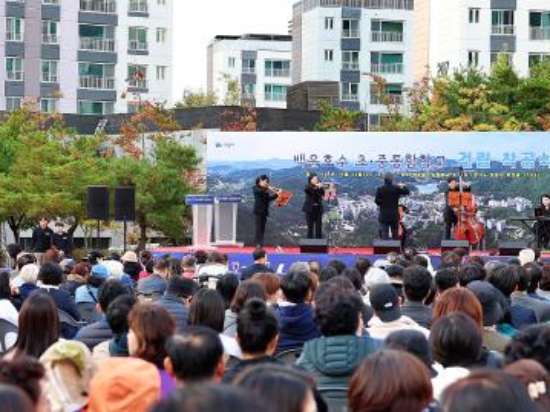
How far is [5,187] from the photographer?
106 feet

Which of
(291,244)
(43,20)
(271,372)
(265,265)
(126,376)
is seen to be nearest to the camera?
(271,372)

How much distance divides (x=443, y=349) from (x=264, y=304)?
2.62 ft

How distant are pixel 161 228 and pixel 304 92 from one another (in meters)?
24.2

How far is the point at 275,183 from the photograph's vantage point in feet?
89.4

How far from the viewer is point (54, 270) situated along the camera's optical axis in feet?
38.2

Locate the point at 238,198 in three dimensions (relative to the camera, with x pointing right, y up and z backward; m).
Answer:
(-0.72, 0.15, -27.31)

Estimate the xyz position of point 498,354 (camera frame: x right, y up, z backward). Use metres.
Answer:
(1.13, -0.75, -7.12)

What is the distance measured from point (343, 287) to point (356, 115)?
1832 inches

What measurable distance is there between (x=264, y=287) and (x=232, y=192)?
1820 centimetres

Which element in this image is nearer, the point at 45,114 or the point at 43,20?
the point at 45,114

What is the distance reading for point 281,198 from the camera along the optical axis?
2713cm

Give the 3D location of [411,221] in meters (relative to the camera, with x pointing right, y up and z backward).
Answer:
(2.60, -0.29, -26.79)

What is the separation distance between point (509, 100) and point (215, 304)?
3788 centimetres

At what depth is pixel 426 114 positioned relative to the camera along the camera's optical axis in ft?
148

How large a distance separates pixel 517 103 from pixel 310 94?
2085cm

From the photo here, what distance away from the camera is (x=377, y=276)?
35.6ft

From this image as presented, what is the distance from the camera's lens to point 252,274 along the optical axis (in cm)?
1026

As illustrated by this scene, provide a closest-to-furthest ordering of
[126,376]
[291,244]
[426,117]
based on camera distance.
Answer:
[126,376]
[291,244]
[426,117]

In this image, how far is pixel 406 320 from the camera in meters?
7.58

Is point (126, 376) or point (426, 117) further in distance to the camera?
point (426, 117)

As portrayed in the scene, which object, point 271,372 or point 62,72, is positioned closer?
point 271,372

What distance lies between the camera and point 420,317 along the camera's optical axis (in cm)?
905
